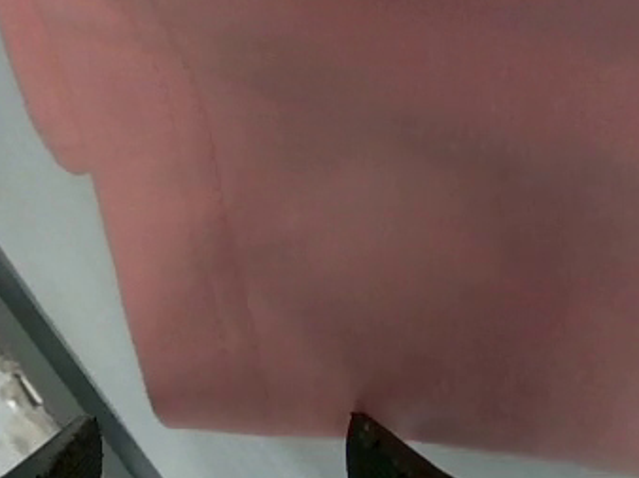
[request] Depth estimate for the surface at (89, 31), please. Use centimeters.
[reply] 14.3 cm
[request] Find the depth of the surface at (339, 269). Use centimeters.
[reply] 14.3 cm
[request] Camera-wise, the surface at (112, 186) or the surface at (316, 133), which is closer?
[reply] The surface at (316, 133)
